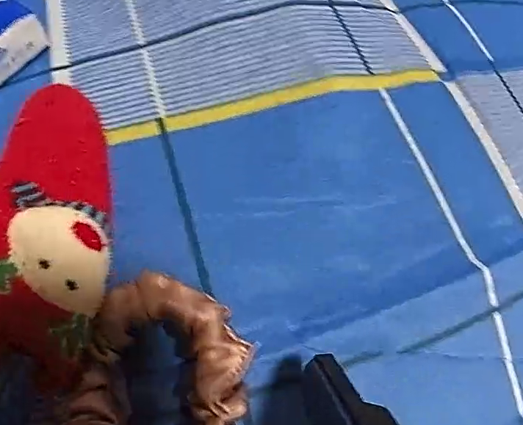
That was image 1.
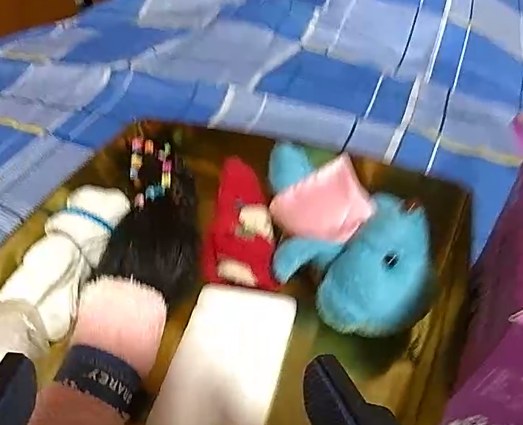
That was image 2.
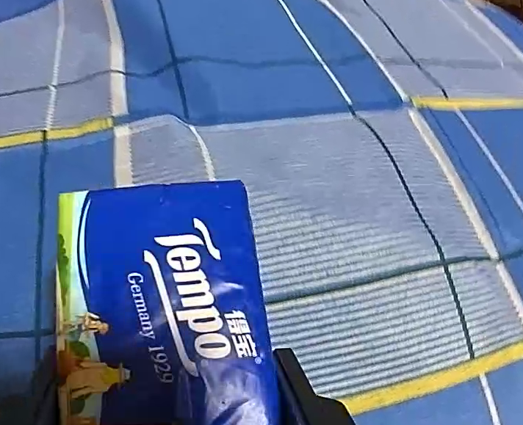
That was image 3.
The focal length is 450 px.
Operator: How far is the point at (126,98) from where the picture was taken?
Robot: roughly 9.3 inches
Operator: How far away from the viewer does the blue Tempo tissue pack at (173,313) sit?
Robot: roughly 4.0 inches
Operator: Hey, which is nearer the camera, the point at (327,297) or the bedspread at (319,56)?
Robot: the point at (327,297)
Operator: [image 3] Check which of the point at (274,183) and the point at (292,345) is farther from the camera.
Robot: the point at (274,183)
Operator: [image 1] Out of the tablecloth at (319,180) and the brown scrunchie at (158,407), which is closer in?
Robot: the brown scrunchie
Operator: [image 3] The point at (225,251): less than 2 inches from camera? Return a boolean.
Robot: false
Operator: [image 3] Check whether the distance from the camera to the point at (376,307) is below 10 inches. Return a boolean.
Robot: true
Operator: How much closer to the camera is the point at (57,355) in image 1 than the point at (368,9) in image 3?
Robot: 8.8 inches
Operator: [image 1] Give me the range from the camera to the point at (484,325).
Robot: roughly 5.9 inches
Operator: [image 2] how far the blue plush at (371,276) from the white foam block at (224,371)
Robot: roughly 3.6 inches
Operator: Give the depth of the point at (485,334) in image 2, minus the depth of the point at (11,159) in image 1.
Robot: 1.8 inches
